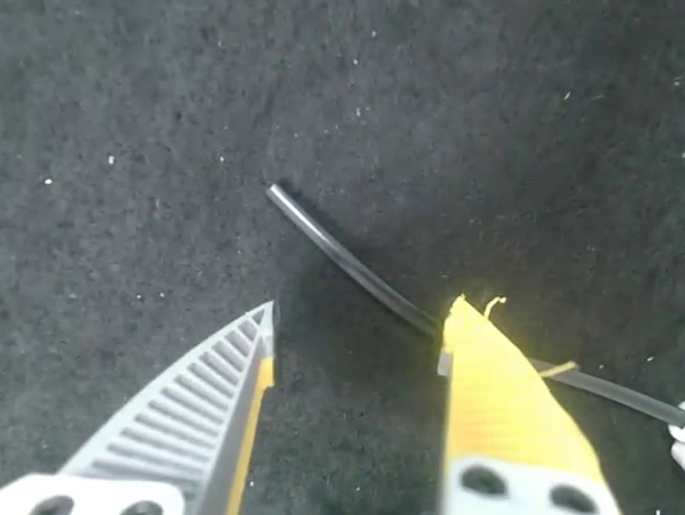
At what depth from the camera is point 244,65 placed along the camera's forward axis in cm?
12.4

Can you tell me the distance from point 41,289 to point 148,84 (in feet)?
0.197

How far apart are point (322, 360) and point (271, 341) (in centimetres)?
2.9

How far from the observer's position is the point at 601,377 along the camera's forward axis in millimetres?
149

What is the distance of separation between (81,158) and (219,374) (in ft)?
0.219

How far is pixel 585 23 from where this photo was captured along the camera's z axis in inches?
5.00

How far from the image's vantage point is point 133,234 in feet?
0.432

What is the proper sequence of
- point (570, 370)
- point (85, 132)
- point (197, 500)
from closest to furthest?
point (197, 500) → point (85, 132) → point (570, 370)

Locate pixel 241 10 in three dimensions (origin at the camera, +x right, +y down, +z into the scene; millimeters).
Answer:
(-24, -58, 121)

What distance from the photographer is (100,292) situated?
0.443ft

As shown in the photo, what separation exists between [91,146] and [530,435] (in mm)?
116

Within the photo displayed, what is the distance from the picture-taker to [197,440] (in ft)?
0.284

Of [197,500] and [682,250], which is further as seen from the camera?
[682,250]

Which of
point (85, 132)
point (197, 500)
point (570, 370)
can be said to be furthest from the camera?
point (570, 370)

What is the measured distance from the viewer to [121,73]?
0.123 m

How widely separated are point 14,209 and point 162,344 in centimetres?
5.0

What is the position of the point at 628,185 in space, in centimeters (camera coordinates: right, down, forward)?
(7.5, -1.9, 13.7)

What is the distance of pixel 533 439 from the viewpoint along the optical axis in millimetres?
86

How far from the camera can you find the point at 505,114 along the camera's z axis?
0.131 m

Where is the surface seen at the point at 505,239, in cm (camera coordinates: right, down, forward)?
(4.3, -0.5, 13.8)

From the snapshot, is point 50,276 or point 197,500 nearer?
point 197,500

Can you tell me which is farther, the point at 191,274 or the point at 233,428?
the point at 191,274

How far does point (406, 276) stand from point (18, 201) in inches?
3.97
